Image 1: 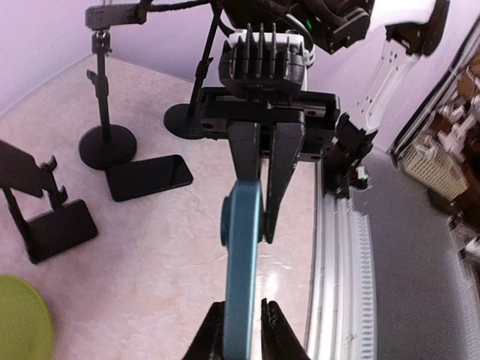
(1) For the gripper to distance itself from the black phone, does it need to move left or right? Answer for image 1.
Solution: Right.
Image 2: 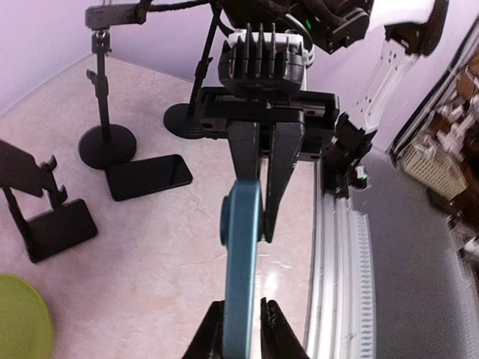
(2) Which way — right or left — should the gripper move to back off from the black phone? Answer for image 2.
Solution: Right.
